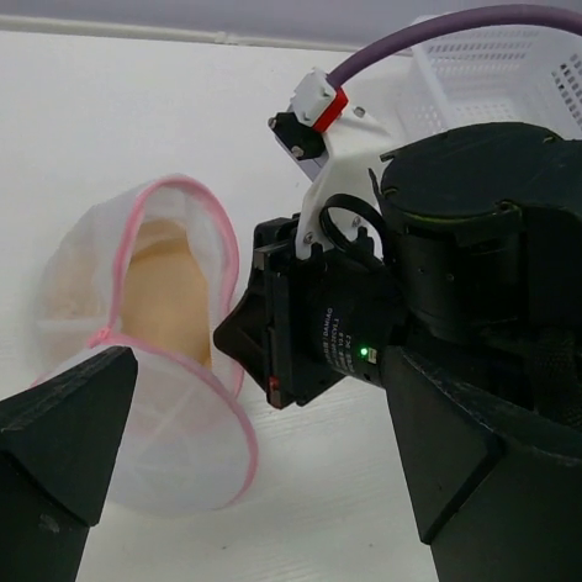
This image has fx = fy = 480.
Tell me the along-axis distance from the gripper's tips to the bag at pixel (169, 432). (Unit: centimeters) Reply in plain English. Depth-wise, along the approach, the bag at pixel (169, 432) lies in front of the fingers by 5 cm.
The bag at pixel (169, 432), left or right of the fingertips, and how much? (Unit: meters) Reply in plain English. Compared with the fingertips, the bag at pixel (169, 432) sits off to the side by 0.06 m left.
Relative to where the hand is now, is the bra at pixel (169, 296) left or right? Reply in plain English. Measured against the claw, the bra at pixel (169, 296) lies left.
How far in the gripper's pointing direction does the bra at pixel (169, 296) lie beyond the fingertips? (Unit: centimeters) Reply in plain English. The gripper's remaining advance to be level with the bra at pixel (169, 296) is 16 cm.
